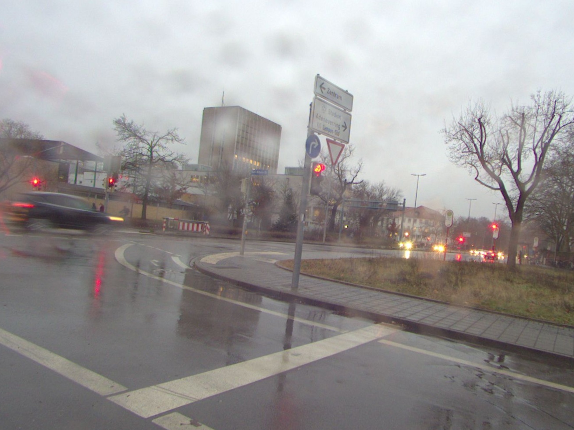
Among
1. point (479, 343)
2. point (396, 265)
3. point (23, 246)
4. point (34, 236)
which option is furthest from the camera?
point (396, 265)

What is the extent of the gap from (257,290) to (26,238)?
9.39m

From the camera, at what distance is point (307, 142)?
11010 millimetres

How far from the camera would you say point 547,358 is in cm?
693

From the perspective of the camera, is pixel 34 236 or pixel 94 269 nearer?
pixel 94 269

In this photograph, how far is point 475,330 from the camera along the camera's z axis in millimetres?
8095

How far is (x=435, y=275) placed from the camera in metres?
14.6

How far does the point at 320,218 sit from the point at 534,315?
58.3 m

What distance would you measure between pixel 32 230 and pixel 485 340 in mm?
17864

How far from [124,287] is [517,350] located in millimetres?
7614

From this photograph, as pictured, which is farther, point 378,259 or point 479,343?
point 378,259

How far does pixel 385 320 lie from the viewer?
8.63 metres

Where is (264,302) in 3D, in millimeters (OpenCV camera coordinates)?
(-480, 1820, 9261)

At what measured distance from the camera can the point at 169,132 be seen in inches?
2222

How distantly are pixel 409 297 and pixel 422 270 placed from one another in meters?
4.97

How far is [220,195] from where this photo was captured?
233 feet

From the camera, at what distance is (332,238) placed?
71026 millimetres

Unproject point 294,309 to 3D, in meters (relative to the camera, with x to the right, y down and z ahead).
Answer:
(0.15, 1.84, 8.64)

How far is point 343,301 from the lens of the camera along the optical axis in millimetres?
9852

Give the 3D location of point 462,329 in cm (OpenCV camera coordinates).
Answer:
(338, 210, 800)

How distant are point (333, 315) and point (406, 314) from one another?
1.58 metres

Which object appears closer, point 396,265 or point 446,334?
point 446,334

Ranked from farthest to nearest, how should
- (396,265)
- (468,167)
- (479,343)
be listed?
(468,167) > (396,265) > (479,343)
